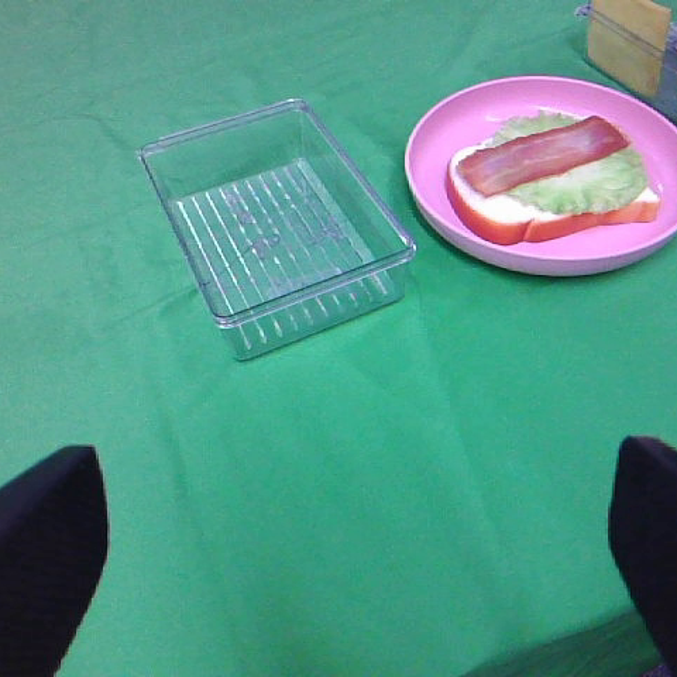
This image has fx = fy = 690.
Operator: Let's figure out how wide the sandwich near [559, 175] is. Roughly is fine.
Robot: About 0.14m.
